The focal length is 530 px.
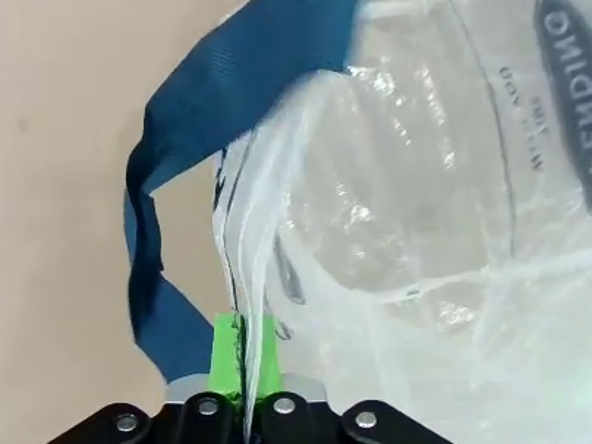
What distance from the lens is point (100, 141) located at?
0.382 m

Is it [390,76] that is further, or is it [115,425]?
[390,76]

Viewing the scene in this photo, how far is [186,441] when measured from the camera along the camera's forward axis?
88mm

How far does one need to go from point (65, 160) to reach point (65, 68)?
2.87 inches

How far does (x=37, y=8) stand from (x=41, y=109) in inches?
3.33

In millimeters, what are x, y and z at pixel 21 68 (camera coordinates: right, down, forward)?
(-213, -119, 363)

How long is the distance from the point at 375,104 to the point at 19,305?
30.9cm

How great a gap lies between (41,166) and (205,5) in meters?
0.182

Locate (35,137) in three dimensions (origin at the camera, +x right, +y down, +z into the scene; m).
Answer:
(-0.198, -0.064, 0.369)

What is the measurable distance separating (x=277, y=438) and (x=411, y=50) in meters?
0.318

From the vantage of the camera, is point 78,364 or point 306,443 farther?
point 78,364

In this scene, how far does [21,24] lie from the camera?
361 millimetres

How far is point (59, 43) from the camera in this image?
37.0 cm

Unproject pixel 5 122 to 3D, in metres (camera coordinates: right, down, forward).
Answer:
(-0.224, -0.075, 0.362)

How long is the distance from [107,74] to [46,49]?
5.5 centimetres

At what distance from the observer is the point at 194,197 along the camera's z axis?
40.8 centimetres

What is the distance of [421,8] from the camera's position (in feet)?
1.120

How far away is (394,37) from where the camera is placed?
1.159 ft

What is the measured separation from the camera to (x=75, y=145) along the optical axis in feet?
1.237

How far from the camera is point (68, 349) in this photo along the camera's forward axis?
0.381 metres

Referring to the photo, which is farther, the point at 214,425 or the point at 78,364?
the point at 78,364
